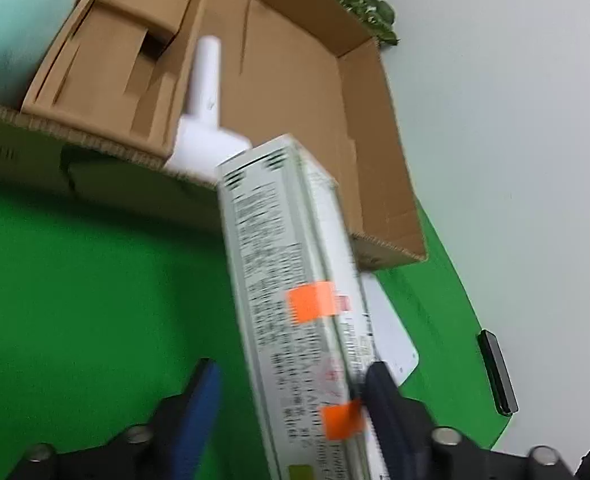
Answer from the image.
Operator: How far is pixel (x=361, y=111) from where the picture was taken?
Robot: Approximately 44.8 cm.
Operator: Determine whether pixel (x=444, y=264) or pixel (x=310, y=318) is closer to the camera.
Robot: Pixel (x=310, y=318), it seems.
Operator: Can you tell how far pixel (x=302, y=176) is from the camera?
Robot: The camera is 14.2 cm from pixel (x=302, y=176).
